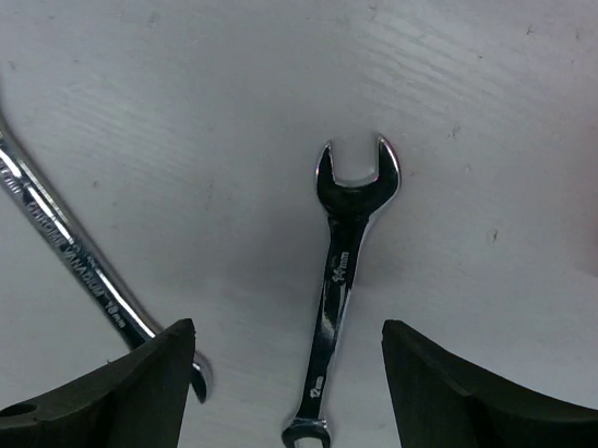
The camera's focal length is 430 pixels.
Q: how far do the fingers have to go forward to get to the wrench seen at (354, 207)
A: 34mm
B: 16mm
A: A: 34mm
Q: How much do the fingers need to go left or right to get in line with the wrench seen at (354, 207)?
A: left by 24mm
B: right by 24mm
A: B: right by 24mm
